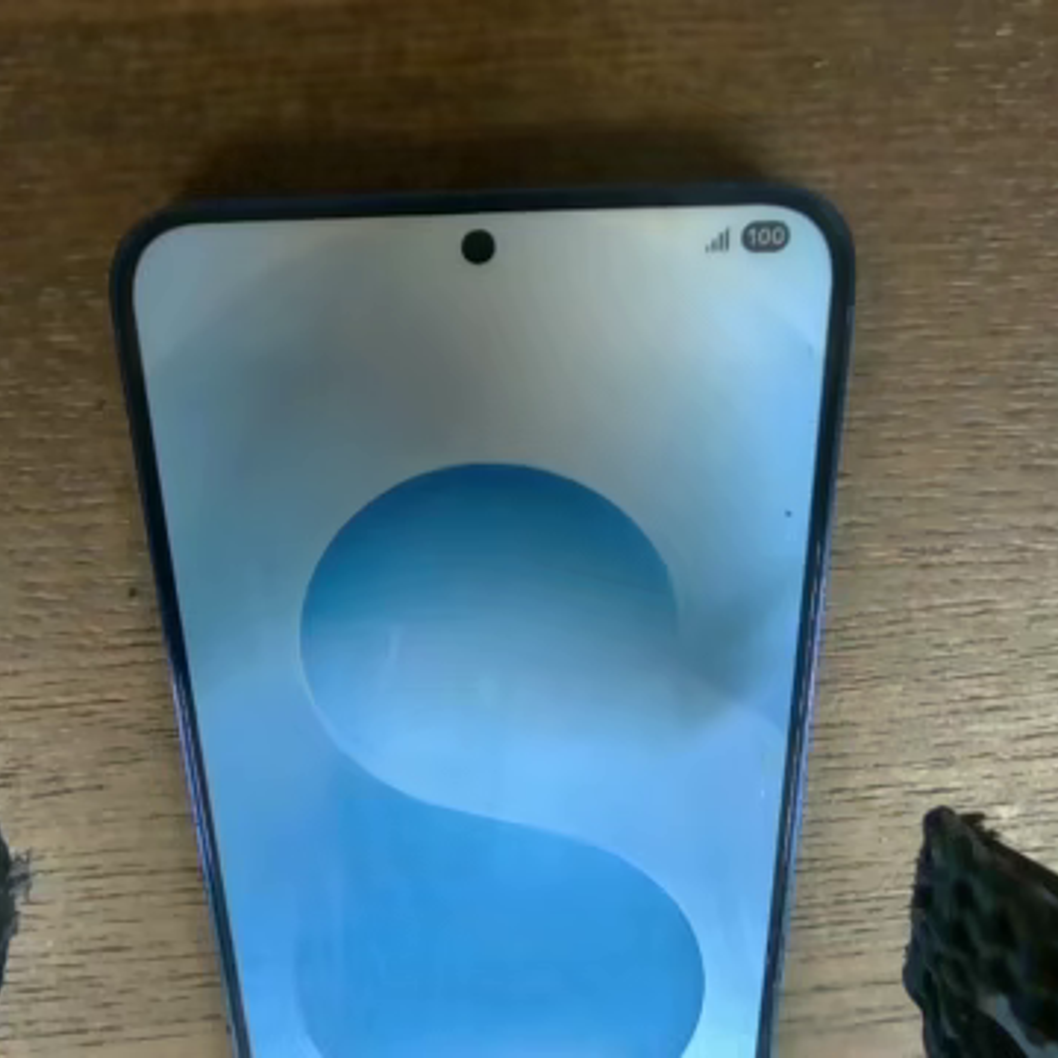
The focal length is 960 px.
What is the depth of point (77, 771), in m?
0.13
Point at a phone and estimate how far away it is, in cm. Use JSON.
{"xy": [489, 395], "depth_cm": 10.1}
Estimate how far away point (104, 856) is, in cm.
13.3
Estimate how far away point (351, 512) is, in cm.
10.6
